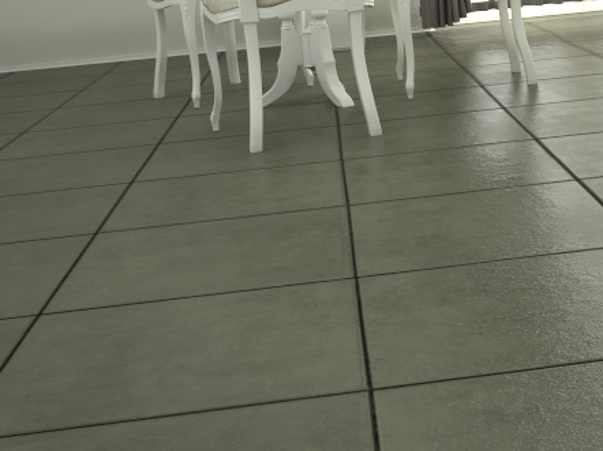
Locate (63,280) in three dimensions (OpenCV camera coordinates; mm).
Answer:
(-499, 108, 2694)

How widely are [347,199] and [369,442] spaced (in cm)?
145

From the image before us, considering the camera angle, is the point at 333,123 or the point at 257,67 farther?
the point at 333,123

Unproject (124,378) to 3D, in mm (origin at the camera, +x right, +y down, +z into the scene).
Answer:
(-281, 241, 2072)

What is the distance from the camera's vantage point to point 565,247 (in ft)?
8.11

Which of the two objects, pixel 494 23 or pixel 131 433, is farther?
pixel 494 23

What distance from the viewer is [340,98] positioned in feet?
15.1

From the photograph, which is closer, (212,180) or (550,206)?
(550,206)

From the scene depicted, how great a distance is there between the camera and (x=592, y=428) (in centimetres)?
165

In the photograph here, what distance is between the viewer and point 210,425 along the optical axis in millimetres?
1837

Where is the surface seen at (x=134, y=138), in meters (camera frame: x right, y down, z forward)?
(-0.59, -0.31, 4.41)

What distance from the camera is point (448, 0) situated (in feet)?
22.4

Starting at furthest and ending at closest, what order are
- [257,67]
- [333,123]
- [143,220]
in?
[333,123] → [257,67] → [143,220]

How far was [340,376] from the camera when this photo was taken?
195cm

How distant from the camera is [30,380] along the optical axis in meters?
2.12

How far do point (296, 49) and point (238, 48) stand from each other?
246 centimetres

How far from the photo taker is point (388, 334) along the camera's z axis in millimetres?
2108

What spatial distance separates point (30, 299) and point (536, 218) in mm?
1089

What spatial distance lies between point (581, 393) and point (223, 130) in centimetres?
276

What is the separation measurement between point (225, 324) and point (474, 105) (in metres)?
2.26

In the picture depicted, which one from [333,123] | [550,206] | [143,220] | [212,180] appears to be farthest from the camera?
[333,123]

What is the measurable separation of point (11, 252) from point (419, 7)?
4.49 meters

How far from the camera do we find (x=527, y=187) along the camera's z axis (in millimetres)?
3012
